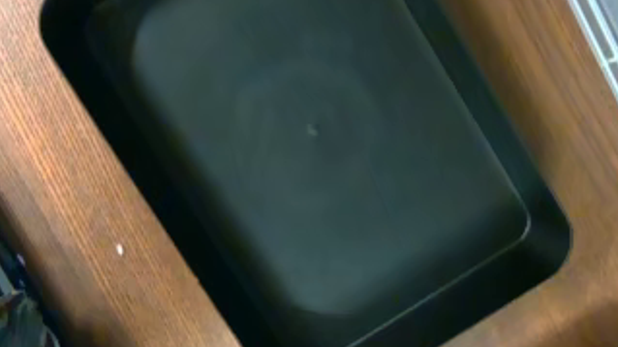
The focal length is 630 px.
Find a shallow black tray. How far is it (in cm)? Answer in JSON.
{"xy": [256, 45], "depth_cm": 36.3}
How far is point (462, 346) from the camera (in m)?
0.383
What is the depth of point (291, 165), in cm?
36.8
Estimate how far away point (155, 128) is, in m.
0.361
